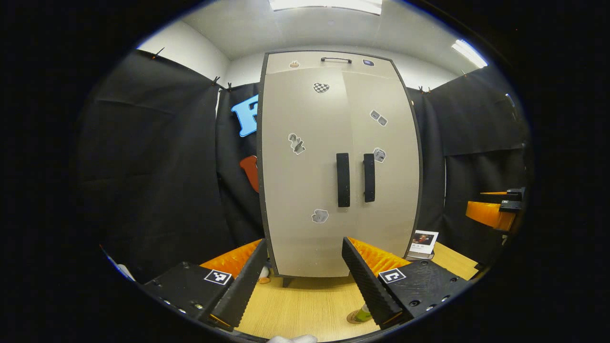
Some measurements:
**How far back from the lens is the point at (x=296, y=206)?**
39.2 centimeters

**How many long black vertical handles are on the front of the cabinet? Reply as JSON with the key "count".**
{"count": 2}

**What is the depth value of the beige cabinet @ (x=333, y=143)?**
37.3 centimeters

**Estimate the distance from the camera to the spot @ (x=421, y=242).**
53.3 centimeters

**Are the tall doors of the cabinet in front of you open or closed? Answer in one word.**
Closed

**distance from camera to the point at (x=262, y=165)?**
39.6 centimeters

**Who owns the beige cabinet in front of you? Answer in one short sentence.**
I can't tell from the photo who owns it.

